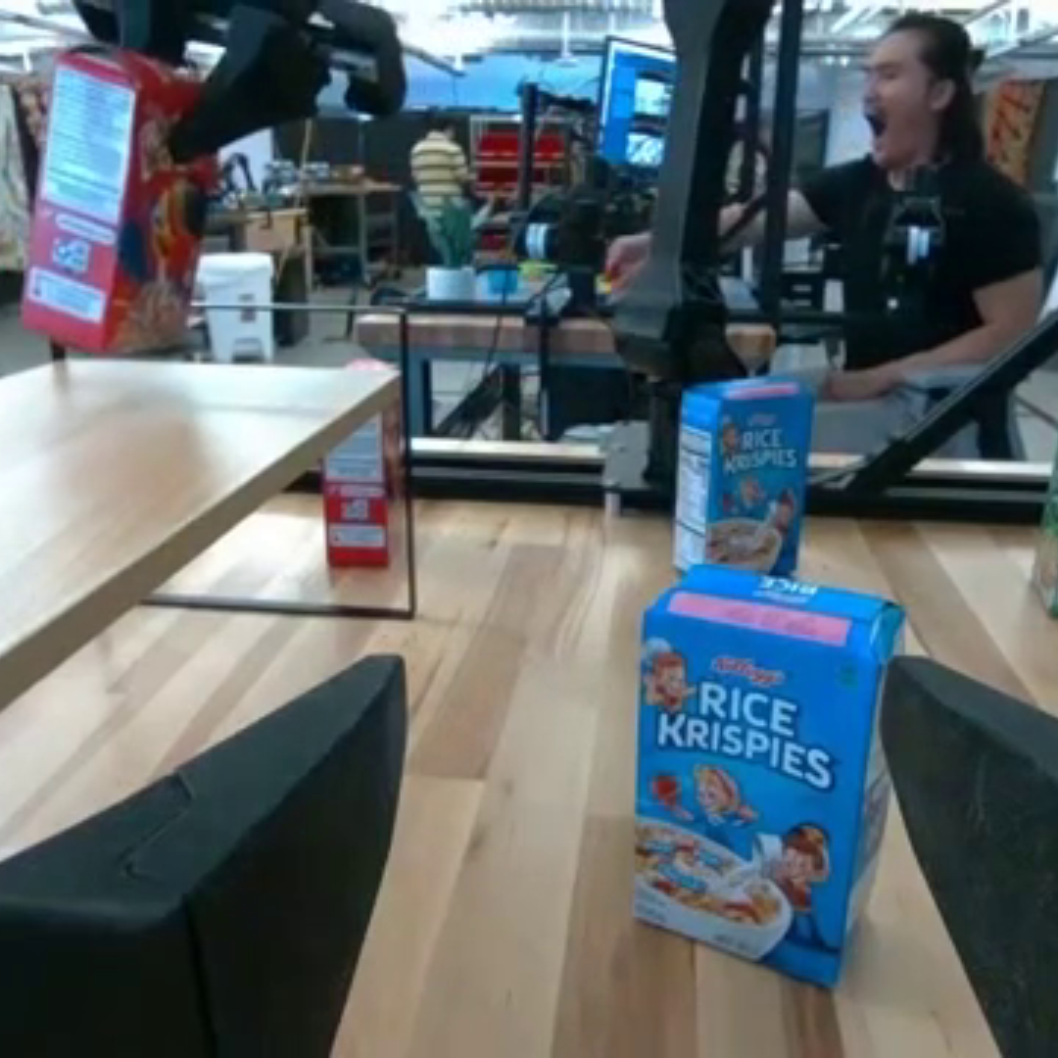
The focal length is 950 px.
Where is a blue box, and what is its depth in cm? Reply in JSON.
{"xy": [768, 771], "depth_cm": 29.2}
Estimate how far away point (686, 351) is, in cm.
70.4
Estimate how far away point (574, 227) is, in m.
1.75
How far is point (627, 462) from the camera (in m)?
0.79
